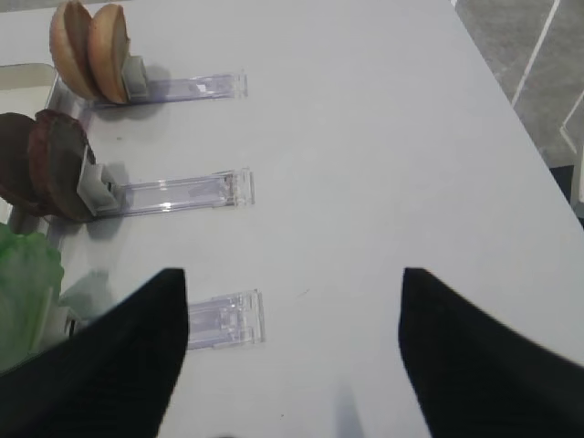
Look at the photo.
The picture puts the point at (224,401) at a depth of 303 millimetres.
Between the point at (353,211) and the point at (371,121), the object deeper in the scene is the point at (371,121).
The distance between the lens and the point at (464,285) is 351 millimetres.
Measured in 3D, the distance from the point at (464,285) to the point at (300,122) is 226 millimetres.
The point at (371,121) and the point at (108,23) sit about 272 millimetres from each other.
